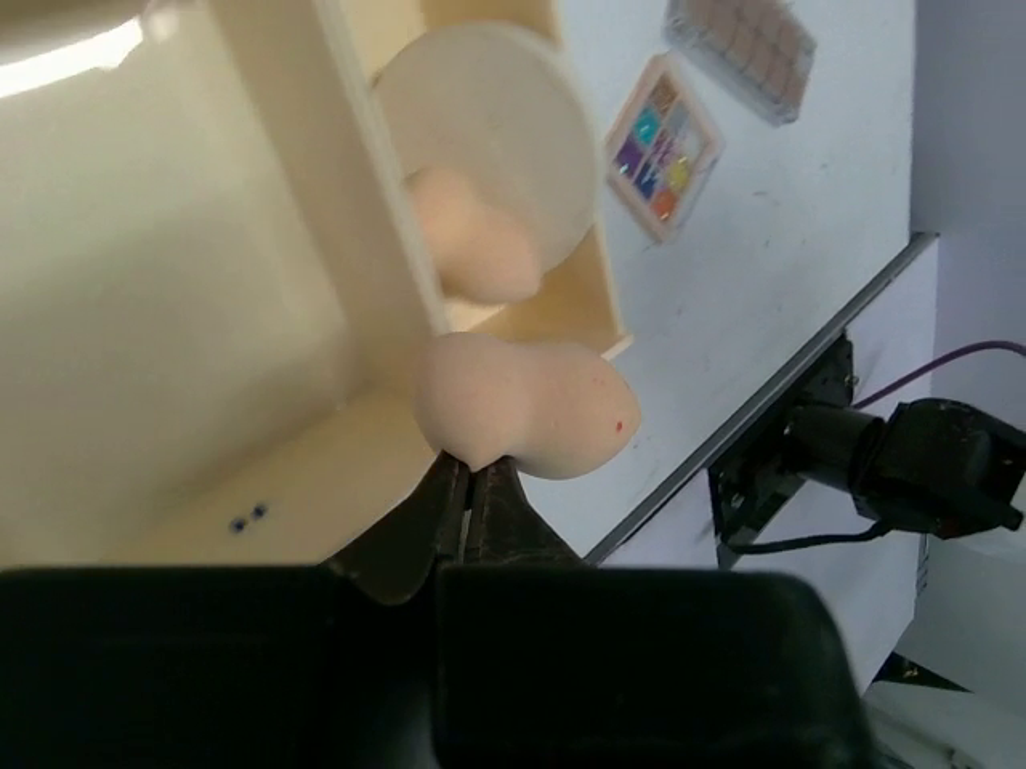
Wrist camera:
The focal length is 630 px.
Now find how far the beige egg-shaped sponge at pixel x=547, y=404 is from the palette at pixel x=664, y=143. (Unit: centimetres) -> 25.3
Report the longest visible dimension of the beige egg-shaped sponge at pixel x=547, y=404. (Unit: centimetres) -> 5.1
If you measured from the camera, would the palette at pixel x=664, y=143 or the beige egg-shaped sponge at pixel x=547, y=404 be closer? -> beige egg-shaped sponge
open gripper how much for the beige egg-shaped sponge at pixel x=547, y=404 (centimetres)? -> 2.8
